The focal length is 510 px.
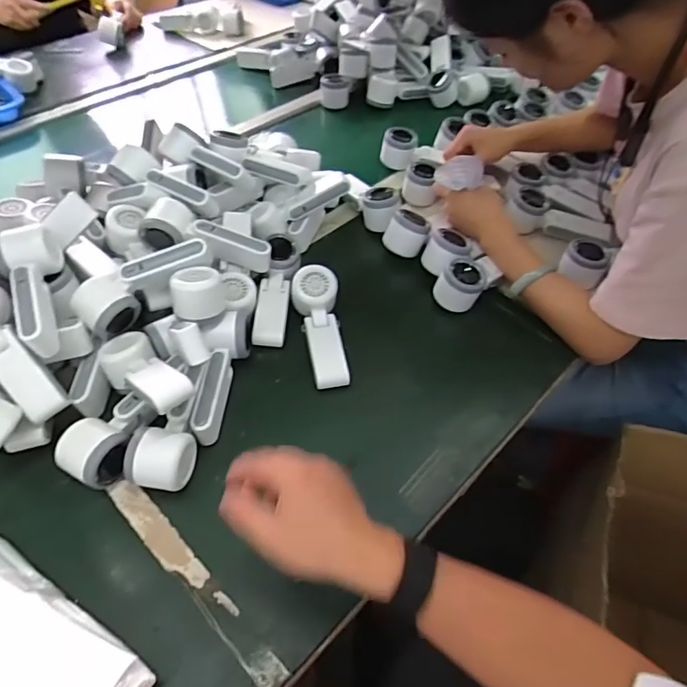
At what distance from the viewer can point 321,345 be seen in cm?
62.3

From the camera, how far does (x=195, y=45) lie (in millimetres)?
1393

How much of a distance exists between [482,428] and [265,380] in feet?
0.87

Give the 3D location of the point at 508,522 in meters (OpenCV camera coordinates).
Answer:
(0.446, 0.485, 1.371)

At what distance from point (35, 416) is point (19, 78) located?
95.0 centimetres

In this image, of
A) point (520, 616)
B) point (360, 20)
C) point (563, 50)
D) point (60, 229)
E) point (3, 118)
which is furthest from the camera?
point (360, 20)

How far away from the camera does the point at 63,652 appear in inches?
15.77

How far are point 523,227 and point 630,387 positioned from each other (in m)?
0.30

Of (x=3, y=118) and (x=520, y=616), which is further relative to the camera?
(x=3, y=118)

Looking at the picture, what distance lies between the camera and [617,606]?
1192mm

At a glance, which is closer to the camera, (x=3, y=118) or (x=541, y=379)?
(x=541, y=379)

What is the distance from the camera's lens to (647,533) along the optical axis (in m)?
1.02

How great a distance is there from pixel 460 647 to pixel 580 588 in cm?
39.0

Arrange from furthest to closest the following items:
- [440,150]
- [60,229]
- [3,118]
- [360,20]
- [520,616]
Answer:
[360,20]
[3,118]
[440,150]
[60,229]
[520,616]

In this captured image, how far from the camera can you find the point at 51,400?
53.1cm

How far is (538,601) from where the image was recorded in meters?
0.37

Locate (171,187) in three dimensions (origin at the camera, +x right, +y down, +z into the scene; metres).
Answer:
(-0.230, -0.208, 0.677)

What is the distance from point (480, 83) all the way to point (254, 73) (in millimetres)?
532

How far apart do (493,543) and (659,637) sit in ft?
1.36

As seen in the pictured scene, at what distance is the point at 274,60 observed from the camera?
1.17 metres

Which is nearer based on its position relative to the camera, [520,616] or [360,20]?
[520,616]

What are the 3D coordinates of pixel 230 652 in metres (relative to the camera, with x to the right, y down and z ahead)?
(-0.096, 0.264, 0.433)

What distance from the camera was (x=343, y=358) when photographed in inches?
24.22
